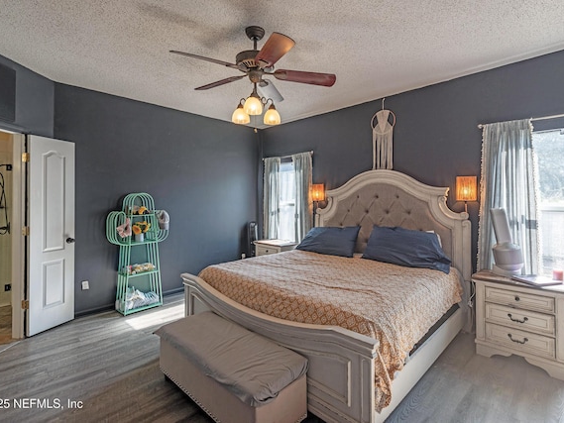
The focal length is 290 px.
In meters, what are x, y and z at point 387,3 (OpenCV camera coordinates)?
(0.74, -1.46, 2.02)

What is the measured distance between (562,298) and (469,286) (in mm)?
868

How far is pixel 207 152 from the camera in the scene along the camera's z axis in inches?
191

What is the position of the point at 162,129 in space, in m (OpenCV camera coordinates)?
(-1.76, -1.21, 4.34)

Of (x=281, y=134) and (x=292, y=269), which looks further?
(x=281, y=134)

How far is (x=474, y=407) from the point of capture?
1.95 metres

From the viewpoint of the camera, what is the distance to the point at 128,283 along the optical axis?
4.00m

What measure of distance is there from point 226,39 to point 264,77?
59cm

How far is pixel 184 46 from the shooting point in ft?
8.66

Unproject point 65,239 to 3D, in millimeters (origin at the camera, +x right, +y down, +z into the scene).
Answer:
(-2511, 324, 3464)

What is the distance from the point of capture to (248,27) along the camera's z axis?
2.30 meters

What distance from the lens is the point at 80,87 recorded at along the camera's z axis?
3637 mm

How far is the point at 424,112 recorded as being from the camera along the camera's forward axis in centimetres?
344

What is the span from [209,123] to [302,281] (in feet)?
11.4

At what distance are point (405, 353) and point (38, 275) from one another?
12.1 ft

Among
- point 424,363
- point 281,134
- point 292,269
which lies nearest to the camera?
point 424,363

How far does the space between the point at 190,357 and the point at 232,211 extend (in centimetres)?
343

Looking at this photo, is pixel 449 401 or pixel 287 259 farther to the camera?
pixel 287 259

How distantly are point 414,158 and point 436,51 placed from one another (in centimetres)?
123

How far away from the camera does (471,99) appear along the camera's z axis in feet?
10.1

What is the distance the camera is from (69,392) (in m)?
2.22

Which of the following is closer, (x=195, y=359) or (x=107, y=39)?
(x=195, y=359)

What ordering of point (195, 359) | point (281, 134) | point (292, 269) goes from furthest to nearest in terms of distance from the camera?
point (281, 134) > point (292, 269) > point (195, 359)
